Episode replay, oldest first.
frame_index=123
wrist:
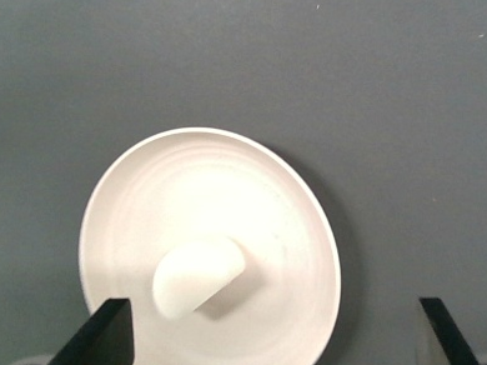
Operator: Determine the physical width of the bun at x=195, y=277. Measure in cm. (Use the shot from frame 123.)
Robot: 3.9
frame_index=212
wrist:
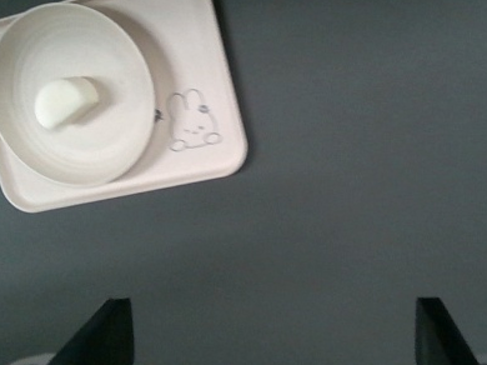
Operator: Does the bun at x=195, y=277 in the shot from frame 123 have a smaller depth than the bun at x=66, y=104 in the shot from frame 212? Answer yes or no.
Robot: Yes
